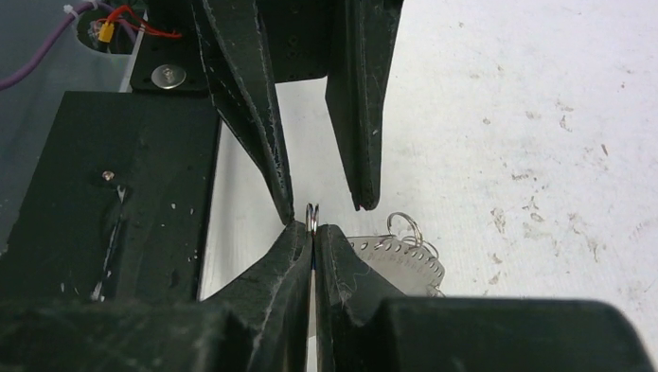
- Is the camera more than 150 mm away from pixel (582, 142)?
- yes
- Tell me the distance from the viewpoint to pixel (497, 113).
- roughly 390 mm
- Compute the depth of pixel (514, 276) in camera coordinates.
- roughly 305 mm
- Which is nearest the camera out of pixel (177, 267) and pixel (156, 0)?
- pixel (177, 267)
